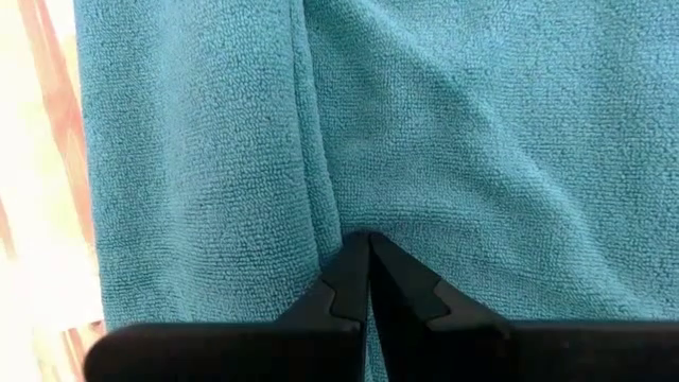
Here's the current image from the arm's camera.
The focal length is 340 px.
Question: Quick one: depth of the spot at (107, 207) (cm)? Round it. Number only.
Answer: 11

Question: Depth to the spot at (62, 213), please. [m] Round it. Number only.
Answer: 0.13

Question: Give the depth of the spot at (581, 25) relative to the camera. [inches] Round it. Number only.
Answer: 4

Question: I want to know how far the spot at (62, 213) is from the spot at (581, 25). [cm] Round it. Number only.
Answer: 19

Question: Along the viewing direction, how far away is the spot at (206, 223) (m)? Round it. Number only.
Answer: 0.10

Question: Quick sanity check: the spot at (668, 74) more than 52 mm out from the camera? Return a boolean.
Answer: True

